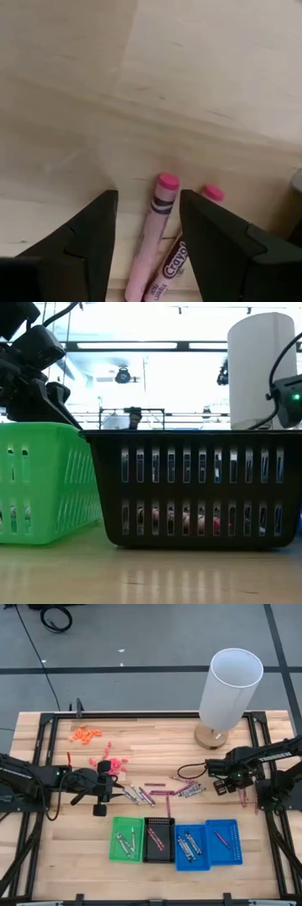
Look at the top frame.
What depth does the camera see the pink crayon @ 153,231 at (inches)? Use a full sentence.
The distance between the lens and the pink crayon @ 153,231 is 4.5 inches.
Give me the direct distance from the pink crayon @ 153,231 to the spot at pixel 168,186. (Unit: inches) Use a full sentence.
The distance of the pink crayon @ 153,231 from the spot at pixel 168,186 is about 0.9 inches.
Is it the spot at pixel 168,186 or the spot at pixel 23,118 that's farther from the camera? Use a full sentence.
Comparing the spot at pixel 168,186 with the spot at pixel 23,118, the object at greater depth is the spot at pixel 168,186.
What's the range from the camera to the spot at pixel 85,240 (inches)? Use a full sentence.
The camera is separated from the spot at pixel 85,240 by 2.5 inches.
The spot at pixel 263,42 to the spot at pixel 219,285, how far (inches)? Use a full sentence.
From the spot at pixel 263,42 to the spot at pixel 219,285 it is 3.1 inches.
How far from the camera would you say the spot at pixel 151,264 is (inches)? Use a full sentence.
The depth of the spot at pixel 151,264 is 5.0 inches.
